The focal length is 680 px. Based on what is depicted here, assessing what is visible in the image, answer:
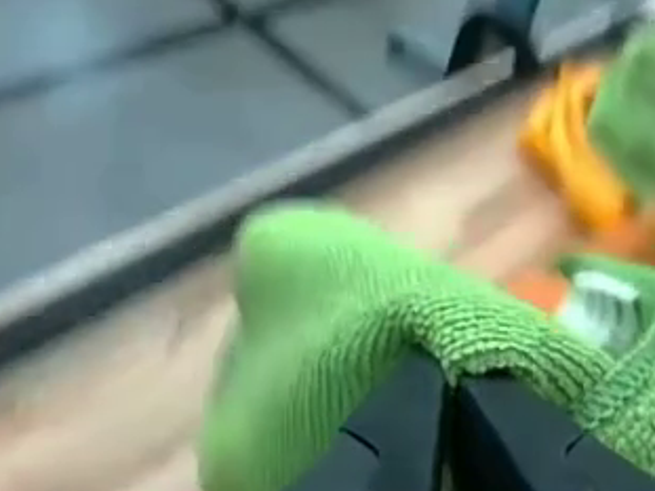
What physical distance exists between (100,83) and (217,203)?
63.13 inches

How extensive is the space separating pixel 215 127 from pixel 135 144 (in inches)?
8.38

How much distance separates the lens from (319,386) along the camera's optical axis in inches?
4.63

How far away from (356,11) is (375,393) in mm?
2402

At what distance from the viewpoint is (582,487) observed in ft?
0.199

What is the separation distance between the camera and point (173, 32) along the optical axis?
2119 millimetres

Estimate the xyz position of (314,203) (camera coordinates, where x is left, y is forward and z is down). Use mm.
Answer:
(8, 485, -30)

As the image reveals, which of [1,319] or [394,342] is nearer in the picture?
[394,342]

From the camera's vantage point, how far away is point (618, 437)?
9.8 centimetres

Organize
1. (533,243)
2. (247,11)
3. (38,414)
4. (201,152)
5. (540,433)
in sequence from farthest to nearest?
(247,11) > (201,152) > (533,243) > (38,414) > (540,433)

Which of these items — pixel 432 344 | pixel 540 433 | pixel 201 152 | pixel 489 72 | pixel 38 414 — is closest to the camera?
pixel 540 433

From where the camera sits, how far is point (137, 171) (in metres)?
1.710

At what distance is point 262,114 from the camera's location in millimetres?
1917

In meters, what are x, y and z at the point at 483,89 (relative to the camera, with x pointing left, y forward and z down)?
(-0.136, 0.586, -0.135)

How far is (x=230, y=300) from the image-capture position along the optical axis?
0.419 meters

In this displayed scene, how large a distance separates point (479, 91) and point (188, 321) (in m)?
0.329

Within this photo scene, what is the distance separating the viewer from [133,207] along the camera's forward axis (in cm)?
162.9

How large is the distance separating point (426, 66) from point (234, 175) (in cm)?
79.0

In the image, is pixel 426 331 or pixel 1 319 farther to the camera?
pixel 1 319

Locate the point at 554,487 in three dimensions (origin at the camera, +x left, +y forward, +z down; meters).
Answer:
(-0.021, 0.061, 0.022)

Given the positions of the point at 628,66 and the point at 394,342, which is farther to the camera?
the point at 628,66

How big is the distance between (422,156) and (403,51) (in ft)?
5.771

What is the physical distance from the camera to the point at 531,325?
0.331 feet
